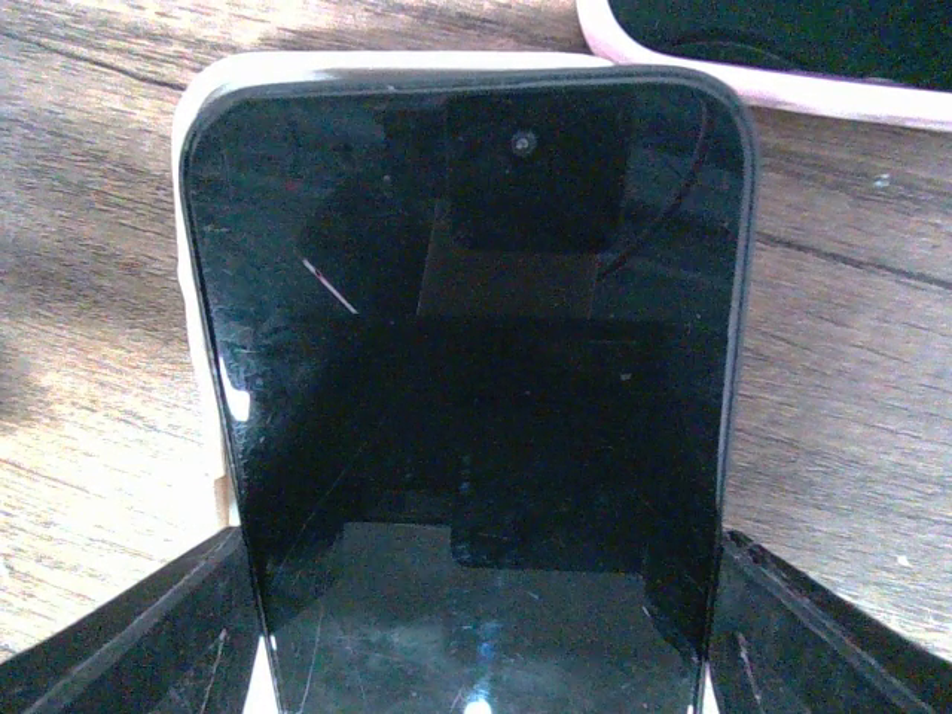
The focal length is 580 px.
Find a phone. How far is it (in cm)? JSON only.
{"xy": [464, 271], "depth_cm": 7.7}
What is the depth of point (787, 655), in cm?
6.9
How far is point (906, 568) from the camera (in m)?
0.103
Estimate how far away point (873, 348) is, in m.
0.094
